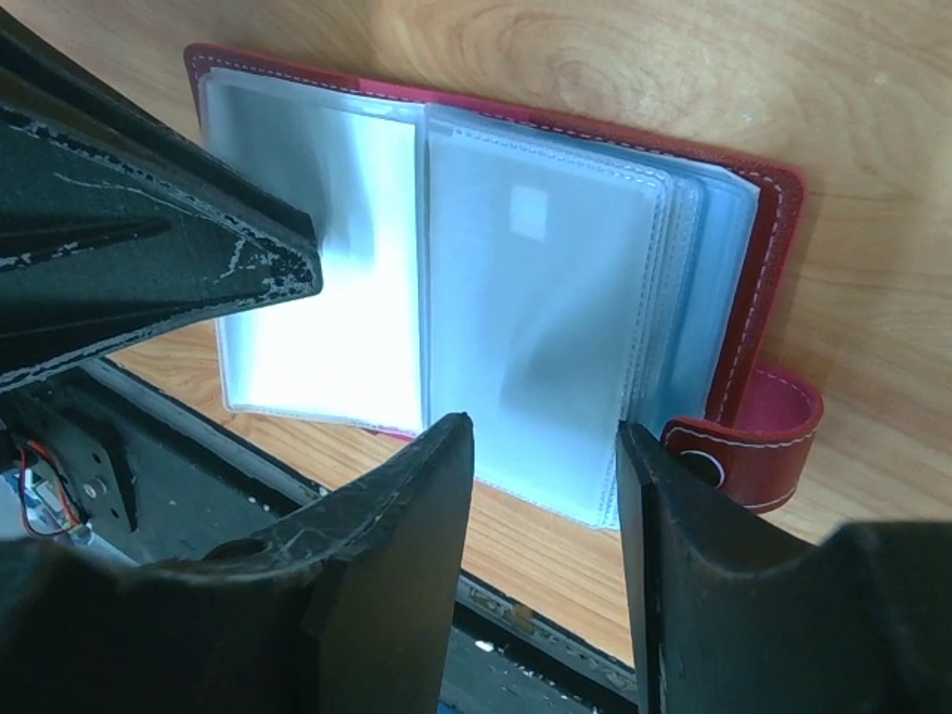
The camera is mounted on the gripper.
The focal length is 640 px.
Operator: Side offset from my fingertips to the red card holder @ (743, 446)? In mm, please. Digits only. Count right as positive.
Robot: 38
